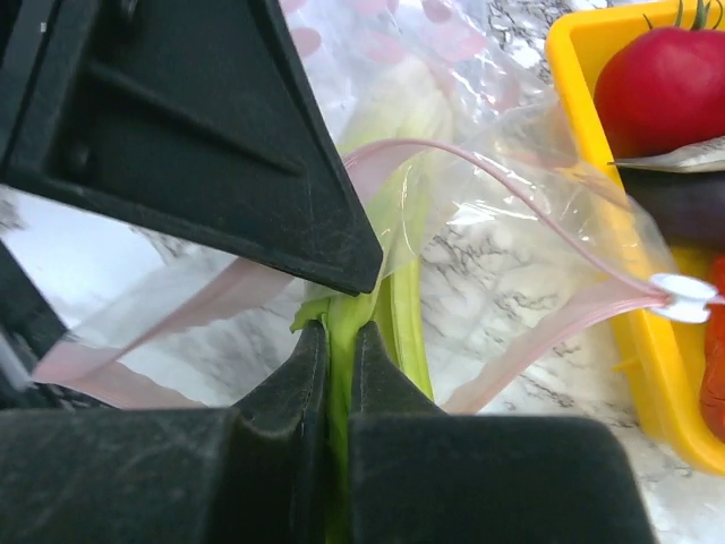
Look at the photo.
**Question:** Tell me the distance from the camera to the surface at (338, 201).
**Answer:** about 11.3 centimetres

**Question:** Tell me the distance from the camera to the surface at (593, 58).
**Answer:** about 26.9 centimetres

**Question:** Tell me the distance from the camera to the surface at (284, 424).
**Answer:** about 6.9 centimetres

